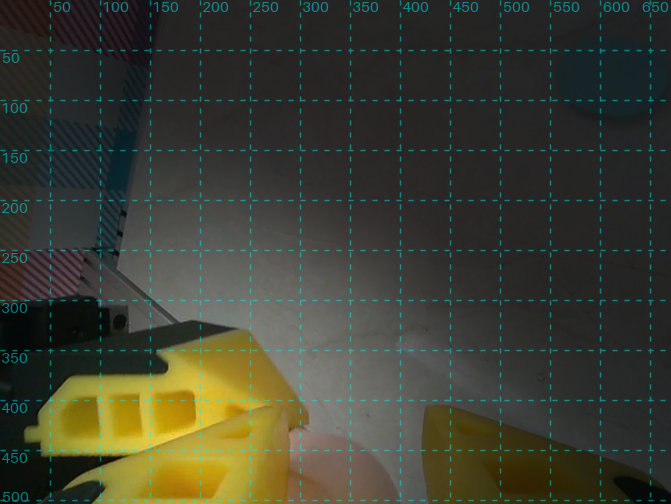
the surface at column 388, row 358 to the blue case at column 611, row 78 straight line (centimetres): 25.2
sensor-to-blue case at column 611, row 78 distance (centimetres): 26.2
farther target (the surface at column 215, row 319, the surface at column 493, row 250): surface at column 215, row 319
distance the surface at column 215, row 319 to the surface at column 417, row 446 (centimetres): 25.5
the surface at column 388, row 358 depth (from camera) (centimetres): 38.6
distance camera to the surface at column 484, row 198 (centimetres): 33.3
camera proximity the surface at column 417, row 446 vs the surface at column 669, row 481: surface at column 669, row 481
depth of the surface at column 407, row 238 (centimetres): 37.1
